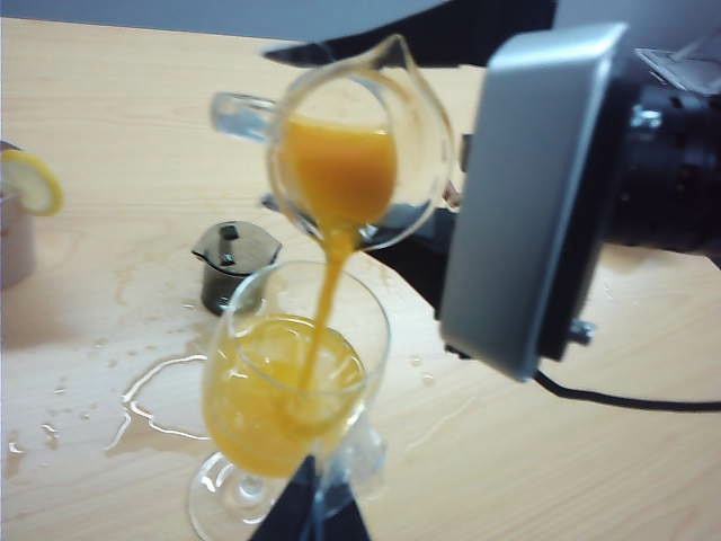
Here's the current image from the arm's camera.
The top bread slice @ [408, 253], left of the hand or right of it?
no top bread slice in view
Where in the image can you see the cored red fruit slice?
no cored red fruit slice visible
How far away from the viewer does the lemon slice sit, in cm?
32.7
